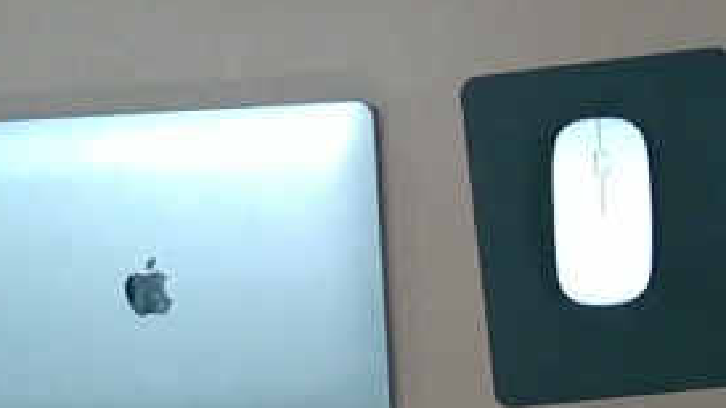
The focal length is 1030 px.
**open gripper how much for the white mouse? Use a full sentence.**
A grasp on the white mouse requires a jaw opening of about 5.7 cm.

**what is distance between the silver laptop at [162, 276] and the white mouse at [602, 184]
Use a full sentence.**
Taking depth into account, the silver laptop at [162, 276] and the white mouse at [602, 184] are 28.2 cm apart.

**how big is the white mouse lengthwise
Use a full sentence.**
In the real world, the longest dimension of the white mouse is about 11.2 cm.

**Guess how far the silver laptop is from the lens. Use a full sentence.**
Along the camera's viewing axis, the silver laptop is 65.3 cm out.

